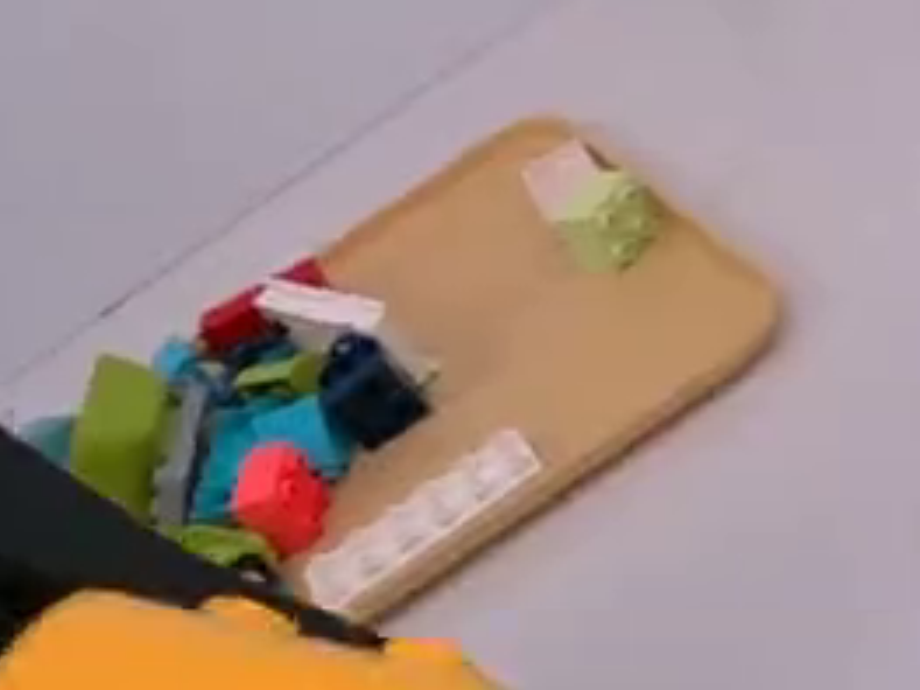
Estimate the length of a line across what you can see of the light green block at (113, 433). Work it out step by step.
Physical size ≈ 3.8 cm
Edges: (74, 425), (163, 444)
Size in the image = √((163 − 74)² + (444 − 425)²) = 91 px
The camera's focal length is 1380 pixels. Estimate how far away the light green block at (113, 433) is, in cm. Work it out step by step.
Distance = focal length × physical size / size in the image = 1380 × 3.8 / 91 = 57.6 cm
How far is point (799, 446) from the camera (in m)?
0.454
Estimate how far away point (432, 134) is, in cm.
79.8
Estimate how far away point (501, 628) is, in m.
0.459
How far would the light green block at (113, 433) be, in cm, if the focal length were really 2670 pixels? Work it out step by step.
Distance = focal length × physical size / size in the image = 2670 × 3.8 / 91 = 111.5 cm
